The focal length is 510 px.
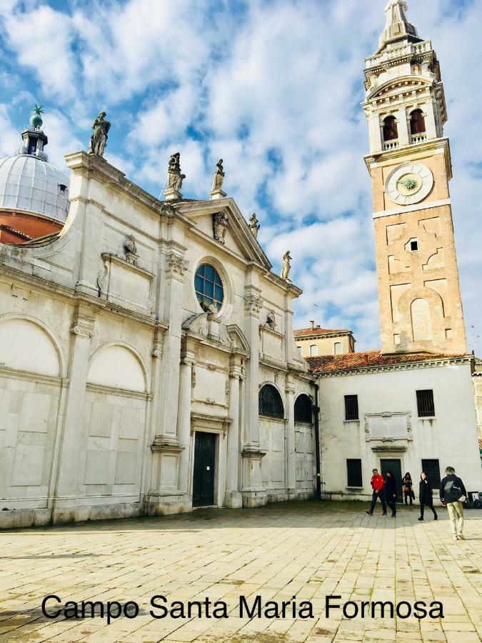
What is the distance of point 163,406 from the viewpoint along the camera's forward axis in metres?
17.1

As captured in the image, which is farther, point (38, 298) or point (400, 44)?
point (400, 44)

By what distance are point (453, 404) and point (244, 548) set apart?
17.9 metres

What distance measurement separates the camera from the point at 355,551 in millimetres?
9984

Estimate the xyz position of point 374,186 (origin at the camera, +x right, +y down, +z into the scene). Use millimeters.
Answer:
(8356, -8468, 31906)

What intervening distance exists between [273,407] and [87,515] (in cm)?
1205

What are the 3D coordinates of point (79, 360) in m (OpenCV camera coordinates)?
(-4.57, 1.10, 14.43)

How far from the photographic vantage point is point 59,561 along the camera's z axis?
803 centimetres

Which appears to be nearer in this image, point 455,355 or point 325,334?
point 455,355

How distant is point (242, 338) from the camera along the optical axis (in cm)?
2203

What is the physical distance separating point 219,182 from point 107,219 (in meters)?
7.96

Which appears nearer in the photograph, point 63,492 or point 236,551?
point 236,551

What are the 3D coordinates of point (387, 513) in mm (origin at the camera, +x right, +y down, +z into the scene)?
(5441, 7127, 18953)

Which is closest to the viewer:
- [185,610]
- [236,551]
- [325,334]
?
[185,610]

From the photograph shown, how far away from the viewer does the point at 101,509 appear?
14.5 m

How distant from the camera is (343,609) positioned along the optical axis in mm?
5797

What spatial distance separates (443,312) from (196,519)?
19.1 meters

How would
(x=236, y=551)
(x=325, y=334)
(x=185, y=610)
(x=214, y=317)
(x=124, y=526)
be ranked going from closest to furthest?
(x=185, y=610), (x=236, y=551), (x=124, y=526), (x=214, y=317), (x=325, y=334)

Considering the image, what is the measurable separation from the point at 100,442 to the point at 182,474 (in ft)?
12.1

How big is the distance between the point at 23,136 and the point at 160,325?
20.5 m

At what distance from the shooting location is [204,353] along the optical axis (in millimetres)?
19906

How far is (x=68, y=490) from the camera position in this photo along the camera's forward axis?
530 inches

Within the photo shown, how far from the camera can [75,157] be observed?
15805 millimetres
